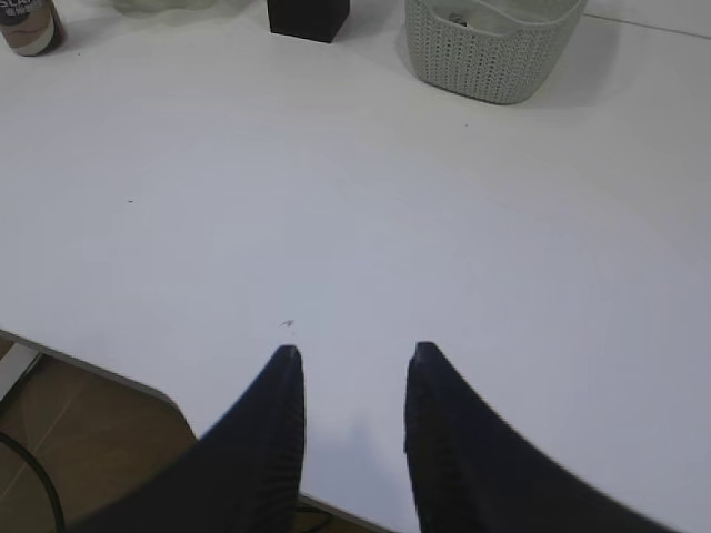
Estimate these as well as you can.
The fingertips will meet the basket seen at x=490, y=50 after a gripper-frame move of 12.8 cm to the right, 3.0 cm up and 40.0 cm forward.
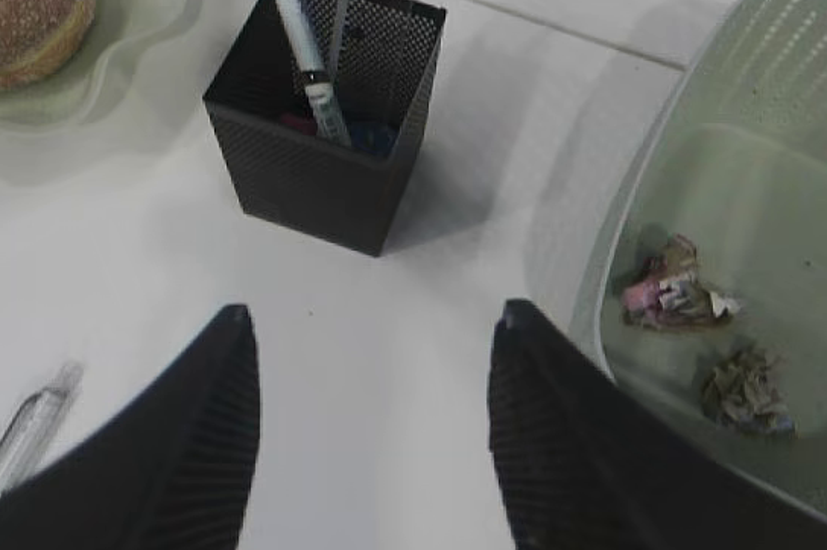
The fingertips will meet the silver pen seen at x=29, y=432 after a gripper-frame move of 13.9 cm to the left, 15.6 cm down and 14.2 cm forward.
